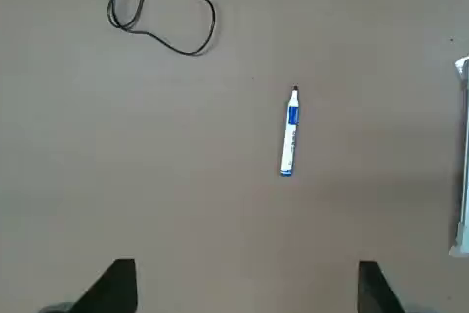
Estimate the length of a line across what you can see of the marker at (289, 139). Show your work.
Physical span ≈ 13.6 cm
Endpoints: (286, 176), (295, 86)
Apparent span = √((295 − 286)² + (176 − 86)²) = 90 px
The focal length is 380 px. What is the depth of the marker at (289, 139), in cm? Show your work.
Distance = focal length × physical span / apparent span = 380 × 13.6 / 90 = 57.4 cm
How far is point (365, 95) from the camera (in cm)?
57.1
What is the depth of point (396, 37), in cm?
56.0
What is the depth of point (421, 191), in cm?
58.3
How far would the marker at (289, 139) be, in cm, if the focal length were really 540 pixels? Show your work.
Distance = focal length × physical span / apparent span = 540 × 13.6 / 90 = 81.6 cm
